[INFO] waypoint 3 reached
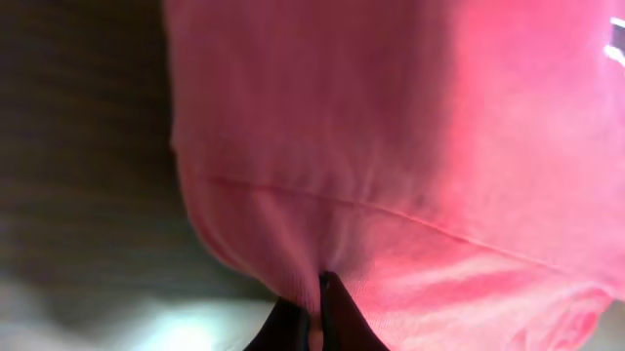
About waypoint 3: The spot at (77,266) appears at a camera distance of 7 cm.
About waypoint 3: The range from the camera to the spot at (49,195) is 7 cm.
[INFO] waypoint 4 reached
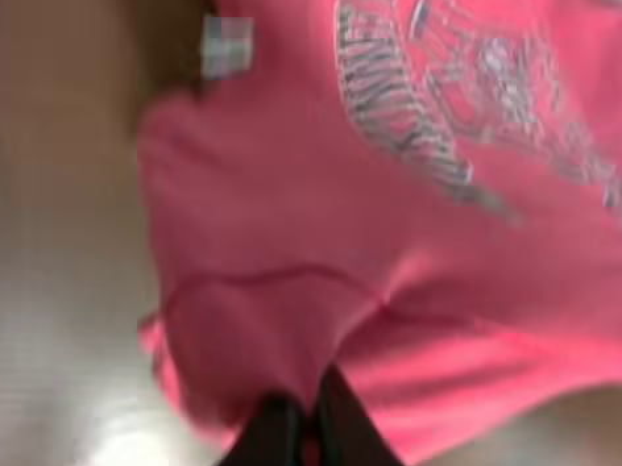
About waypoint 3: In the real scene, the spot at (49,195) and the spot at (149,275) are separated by 3 cm, point to point.
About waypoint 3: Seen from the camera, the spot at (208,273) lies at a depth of 8 cm.
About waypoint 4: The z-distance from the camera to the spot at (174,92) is 32 cm.
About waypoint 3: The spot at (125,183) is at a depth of 7 cm.
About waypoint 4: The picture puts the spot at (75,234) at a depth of 31 cm.
